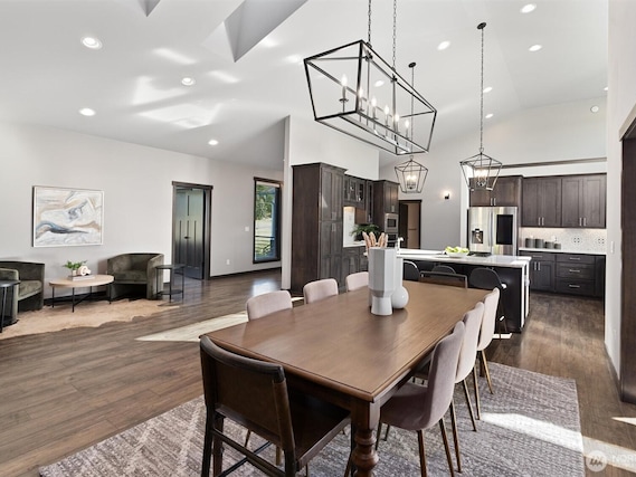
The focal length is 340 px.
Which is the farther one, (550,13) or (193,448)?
(550,13)

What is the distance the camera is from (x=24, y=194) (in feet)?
17.0

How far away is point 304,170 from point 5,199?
4.45 metres

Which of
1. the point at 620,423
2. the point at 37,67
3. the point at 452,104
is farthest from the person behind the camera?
the point at 452,104

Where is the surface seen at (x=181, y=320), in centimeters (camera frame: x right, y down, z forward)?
(-181, 109, 458)

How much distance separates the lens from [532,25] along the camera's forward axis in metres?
4.43

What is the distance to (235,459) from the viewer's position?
191 centimetres

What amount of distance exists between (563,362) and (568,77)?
5.28 metres

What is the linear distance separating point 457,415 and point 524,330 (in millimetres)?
2487

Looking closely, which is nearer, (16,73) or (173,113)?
(16,73)

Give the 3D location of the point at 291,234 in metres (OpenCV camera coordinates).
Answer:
(-0.50, -0.08, 6.42)

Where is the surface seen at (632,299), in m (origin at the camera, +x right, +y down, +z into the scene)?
(2.30, 0.45, 2.39)

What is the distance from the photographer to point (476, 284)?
12.7 feet

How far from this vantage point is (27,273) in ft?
15.9

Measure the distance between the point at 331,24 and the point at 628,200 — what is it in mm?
3371

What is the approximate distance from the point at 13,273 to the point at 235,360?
4.59 meters

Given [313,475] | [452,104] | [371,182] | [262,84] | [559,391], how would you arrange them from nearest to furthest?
[313,475] → [559,391] → [262,84] → [452,104] → [371,182]

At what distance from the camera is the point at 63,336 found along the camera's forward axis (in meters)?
3.87

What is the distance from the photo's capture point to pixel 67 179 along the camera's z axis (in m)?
5.61

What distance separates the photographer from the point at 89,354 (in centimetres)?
338

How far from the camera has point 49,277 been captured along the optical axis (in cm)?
548

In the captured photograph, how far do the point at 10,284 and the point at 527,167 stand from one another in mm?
8869

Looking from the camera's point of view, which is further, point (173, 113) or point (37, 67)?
point (173, 113)
